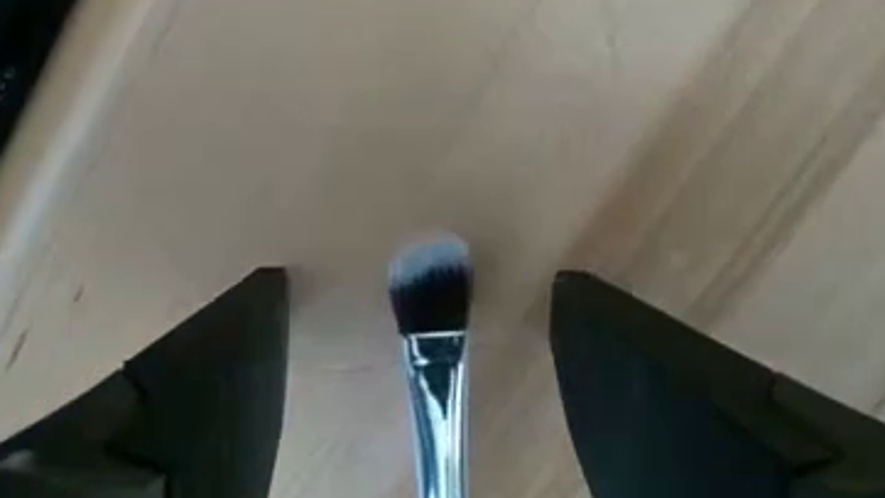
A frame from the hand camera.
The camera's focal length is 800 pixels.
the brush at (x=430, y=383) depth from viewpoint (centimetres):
11.2
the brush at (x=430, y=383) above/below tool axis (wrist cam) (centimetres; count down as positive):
1.2
